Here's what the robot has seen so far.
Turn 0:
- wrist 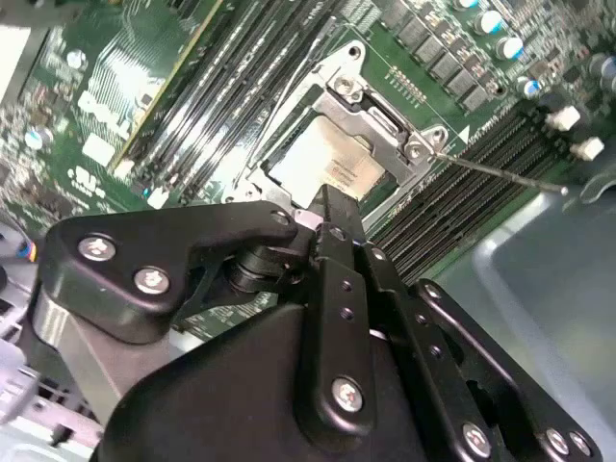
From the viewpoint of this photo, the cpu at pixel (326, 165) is 18.5cm away.
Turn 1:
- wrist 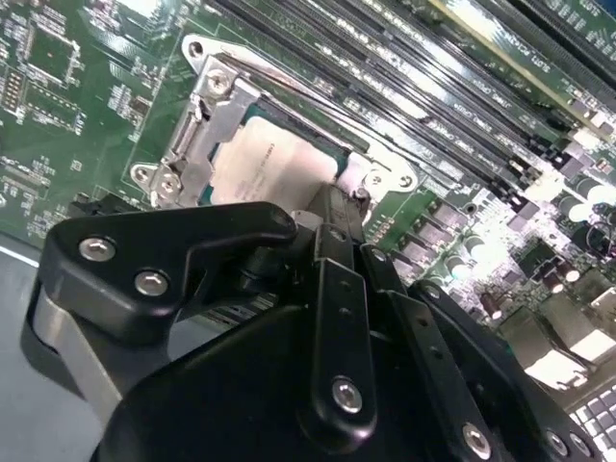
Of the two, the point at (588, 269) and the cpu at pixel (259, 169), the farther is the point at (588, 269).
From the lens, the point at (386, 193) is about 16.1cm away.
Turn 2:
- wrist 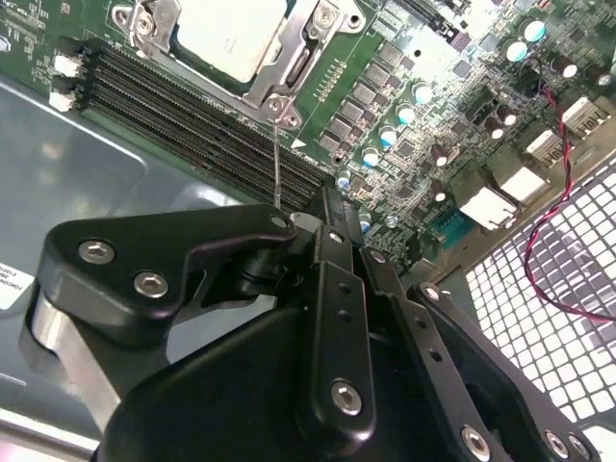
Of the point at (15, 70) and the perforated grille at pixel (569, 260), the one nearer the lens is the perforated grille at pixel (569, 260).
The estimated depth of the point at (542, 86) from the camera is 16.1cm.
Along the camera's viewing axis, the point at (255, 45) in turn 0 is 16.6cm out.
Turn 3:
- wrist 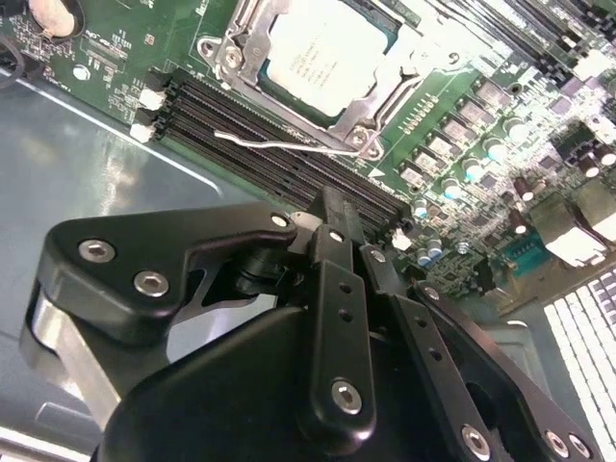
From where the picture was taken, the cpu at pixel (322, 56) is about 16.3cm away.
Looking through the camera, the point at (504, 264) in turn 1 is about 17.7cm away.
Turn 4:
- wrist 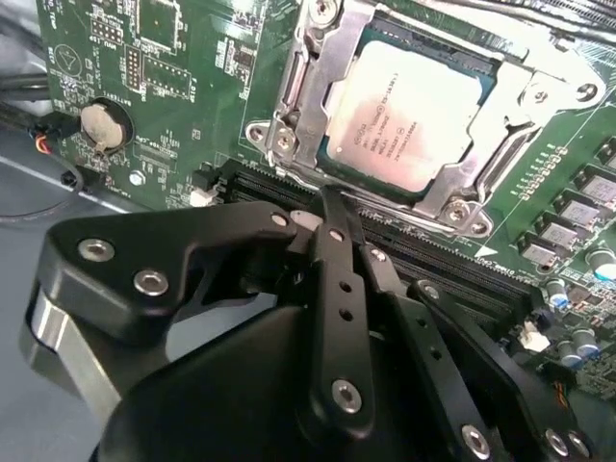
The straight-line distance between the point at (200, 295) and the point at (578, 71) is 12.4cm.
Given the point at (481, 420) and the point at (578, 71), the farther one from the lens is the point at (578, 71).
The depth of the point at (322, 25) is 11.7cm.
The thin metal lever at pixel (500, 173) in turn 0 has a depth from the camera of 19.1cm.
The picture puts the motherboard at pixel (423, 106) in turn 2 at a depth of 18.9cm.
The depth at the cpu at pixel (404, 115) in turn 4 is 12.4cm.
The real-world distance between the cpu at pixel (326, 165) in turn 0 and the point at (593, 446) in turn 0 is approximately 13.9cm.
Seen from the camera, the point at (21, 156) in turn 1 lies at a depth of 15.8cm.
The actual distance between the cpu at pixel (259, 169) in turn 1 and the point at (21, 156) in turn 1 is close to 10.2cm.
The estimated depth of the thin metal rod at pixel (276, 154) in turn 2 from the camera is 21.1cm.
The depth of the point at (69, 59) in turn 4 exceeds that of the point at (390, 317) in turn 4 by 5.6cm.
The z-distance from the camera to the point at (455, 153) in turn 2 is 19.9cm.
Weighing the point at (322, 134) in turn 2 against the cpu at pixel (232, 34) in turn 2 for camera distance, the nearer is the cpu at pixel (232, 34) in turn 2.
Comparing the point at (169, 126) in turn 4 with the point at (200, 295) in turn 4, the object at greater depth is the point at (169, 126) in turn 4.
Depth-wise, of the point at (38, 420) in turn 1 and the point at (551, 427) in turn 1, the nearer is the point at (551, 427) in turn 1.
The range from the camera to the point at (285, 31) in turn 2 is 16.9cm.
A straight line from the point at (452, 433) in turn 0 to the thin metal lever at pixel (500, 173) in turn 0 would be 15.8cm long.
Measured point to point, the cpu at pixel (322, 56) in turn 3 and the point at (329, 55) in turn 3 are 0.3cm apart.
